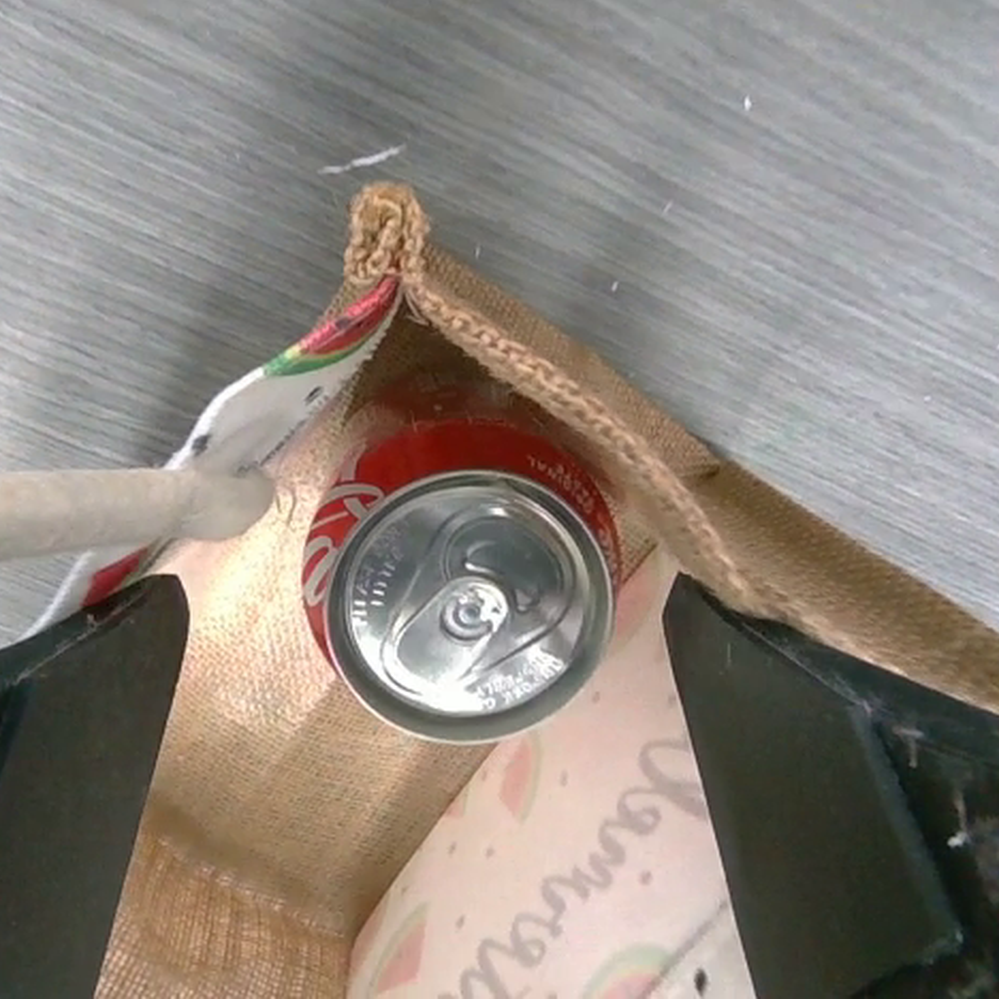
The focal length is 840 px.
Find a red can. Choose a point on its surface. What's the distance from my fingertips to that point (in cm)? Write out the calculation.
Where the fingertips would meet: at (422, 597), depth ≈ 14.9 cm
Red can: at (462, 562), depth ≈ 16.2 cm
Forward = object depth − fingertip depth = 16.2 − 14.9 = 1.3 cm
Right of the fingertips ≈ 0.7 cm
Down from the fingertips ≈ -0.5 cm
Distance = √(forward² + right² + down²) = √(1.3² + 0.7² + (-0.5)²) = 1.6 cm
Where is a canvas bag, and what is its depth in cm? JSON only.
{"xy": [291, 805], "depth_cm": 29.2}
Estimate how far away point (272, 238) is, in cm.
24.5
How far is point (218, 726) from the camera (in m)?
0.282
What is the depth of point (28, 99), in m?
0.233
